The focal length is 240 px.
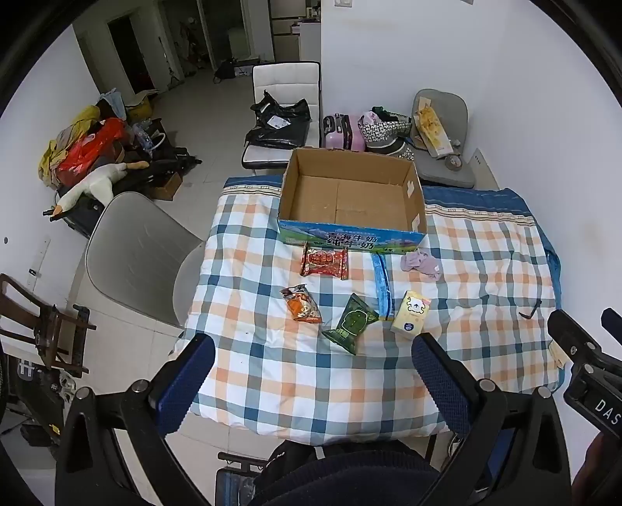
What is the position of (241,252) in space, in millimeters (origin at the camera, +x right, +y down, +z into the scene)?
(-176, -27, 588)

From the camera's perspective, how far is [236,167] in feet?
5.925

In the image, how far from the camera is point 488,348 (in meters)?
0.465

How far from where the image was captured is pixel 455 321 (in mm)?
502

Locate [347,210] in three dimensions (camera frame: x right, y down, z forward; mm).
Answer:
(99, -145, 642)

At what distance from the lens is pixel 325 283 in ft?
1.812

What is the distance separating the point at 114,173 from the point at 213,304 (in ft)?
4.547

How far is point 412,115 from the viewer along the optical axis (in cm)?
118.0

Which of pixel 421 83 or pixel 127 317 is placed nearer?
pixel 421 83

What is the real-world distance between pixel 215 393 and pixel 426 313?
50.9cm

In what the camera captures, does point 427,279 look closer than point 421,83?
Yes

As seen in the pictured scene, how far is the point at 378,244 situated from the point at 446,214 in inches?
11.50

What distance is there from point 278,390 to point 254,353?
0.315ft

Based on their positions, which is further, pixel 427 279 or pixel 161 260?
pixel 161 260

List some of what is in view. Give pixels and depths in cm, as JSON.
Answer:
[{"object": "red snack packet", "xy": [325, 263], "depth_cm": 57.2}, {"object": "grey chair", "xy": [136, 253], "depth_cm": 68.0}, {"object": "crumpled lilac cloth", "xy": [422, 263], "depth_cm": 56.9}, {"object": "open cardboard milk box", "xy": [350, 238], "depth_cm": 53.8}, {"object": "yellow tissue pack", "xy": [410, 315], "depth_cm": 49.8}, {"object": "green snack packet", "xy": [350, 323], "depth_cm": 49.1}]

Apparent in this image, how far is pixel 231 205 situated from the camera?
0.662 meters

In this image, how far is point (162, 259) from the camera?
0.808m

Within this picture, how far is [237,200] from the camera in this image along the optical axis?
2.194 feet
